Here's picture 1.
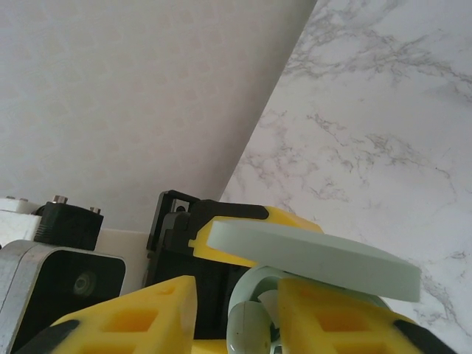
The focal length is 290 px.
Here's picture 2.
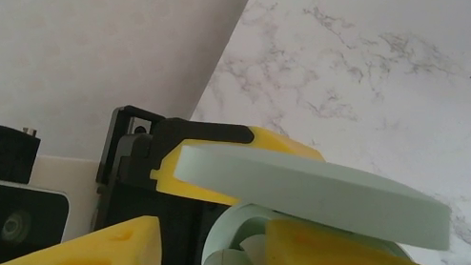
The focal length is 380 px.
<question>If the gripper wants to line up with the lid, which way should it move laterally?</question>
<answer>Right</answer>
